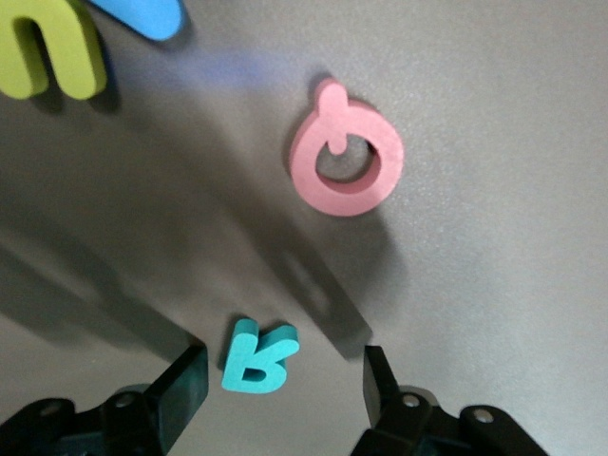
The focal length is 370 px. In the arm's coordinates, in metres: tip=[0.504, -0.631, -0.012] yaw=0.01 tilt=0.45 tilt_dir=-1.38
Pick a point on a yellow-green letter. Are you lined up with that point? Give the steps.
Yellow-green letter: pixel (50, 52)
Going straight down, the gripper lands at: (283, 371)
Offset right in the picture ≈ -0.047 m
Offset up in the picture ≈ 0.130 m
Picture right, in the arm's axes = (cos(yaw), sin(yaw)) = (cos(0.01), sin(0.01)) = (1.000, 0.010)
Picture up, in the arm's axes = (-sin(yaw), cos(yaw)) = (-0.010, 1.000)
Move = offset right × picture right + offset up × picture up = -0.047 × (1.000, 0.010) + 0.130 × (-0.010, 1.000) = (-0.048, 0.130) m
Target = tip + move = (0.504, -0.631) + (-0.048, 0.130) = (0.456, -0.501) m
Length of the move = √((-0.048)² + 0.130²) = 0.139 m
Lined up (within 0.02 m)? 0.139 ≥ 0.02, so no
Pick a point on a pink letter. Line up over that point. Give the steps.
Pink letter: pixel (347, 160)
Going straight down, the gripper lands at: (283, 371)
Offset right in the picture ≈ 0.025 m
Offset up in the picture ≈ 0.098 m
Picture right, in the arm's axes = (cos(yaw), sin(yaw)) = (cos(0.01), sin(0.01)) = (1.000, 0.010)
Picture up, in the arm's axes = (-sin(yaw), cos(yaw)) = (-0.010, 1.000)
Move = offset right × picture right + offset up × picture up = 0.025 × (1.000, 0.010) + 0.098 × (-0.010, 1.000) = (0.024, 0.098) m
Target = tip + move = (0.504, -0.631) + (0.024, 0.098) = (0.528, -0.533) m
Length of the move = √(0.024² + 0.098²) = 0.101 m
Lined up already (within 0.02 m)? 0.101 ≥ 0.02, so no
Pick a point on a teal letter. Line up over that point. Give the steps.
Teal letter: pixel (258, 357)
Going straight down, the gripper lands at: (283, 371)
Offset right in the picture ≈ -0.009 m
Offset up in the picture ≈ 0.023 m
Picture right, in the arm's axes = (cos(yaw), sin(yaw)) = (cos(0.01), sin(0.01)) = (1.000, 0.010)
Picture up, in the arm's axes = (-sin(yaw), cos(yaw)) = (-0.010, 1.000)
Move = offset right × picture right + offset up × picture up = -0.009 × (1.000, 0.010) + 0.023 × (-0.010, 1.000) = (-0.009, 0.023) m
Target = tip + move = (0.504, -0.631) + (-0.009, 0.023) = (0.495, -0.608) m
Length of the move = √((-0.009)² + 0.023²) = 0.025 m
Lined up already (within 0.02 m)? 0.025 ≥ 0.02, so no
